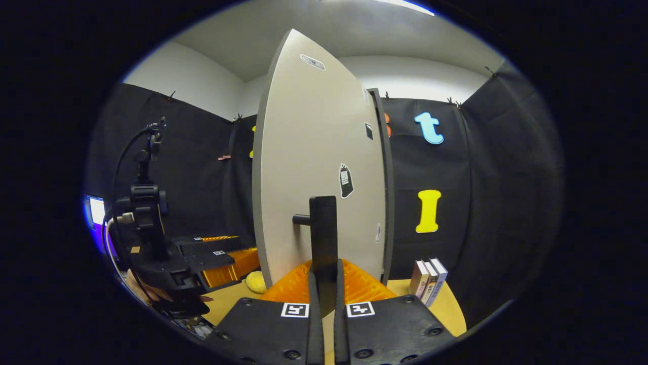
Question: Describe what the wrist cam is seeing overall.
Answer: A fisheye view shows a black gripper with orange fingers in front of a tall grey-beige door with a dark handle and a few stickers. Another robot arm is on the left, and some books stand on a wooden surface at the right. Black curtains with colourful letter shapes hang behind.

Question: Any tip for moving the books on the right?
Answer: Grip them together from the sides and keep them upright so none topple over.

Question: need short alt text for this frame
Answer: Robot gripper facing a beige door

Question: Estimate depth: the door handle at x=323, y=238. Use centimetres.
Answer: 11.9 centimeters.

